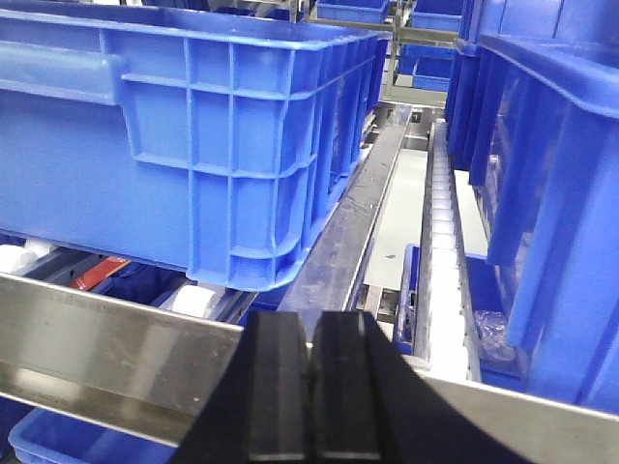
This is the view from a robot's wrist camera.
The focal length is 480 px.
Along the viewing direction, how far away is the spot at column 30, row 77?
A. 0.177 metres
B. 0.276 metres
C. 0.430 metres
B.
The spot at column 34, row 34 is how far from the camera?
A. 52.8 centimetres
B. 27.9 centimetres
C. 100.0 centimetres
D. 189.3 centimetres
B.
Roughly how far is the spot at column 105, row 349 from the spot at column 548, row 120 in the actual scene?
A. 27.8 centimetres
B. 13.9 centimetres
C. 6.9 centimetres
A.
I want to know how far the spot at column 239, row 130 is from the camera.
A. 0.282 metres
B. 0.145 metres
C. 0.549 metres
A.
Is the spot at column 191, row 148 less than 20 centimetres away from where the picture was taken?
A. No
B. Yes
A.
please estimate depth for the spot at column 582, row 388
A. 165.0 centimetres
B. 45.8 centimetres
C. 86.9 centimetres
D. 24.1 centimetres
D.
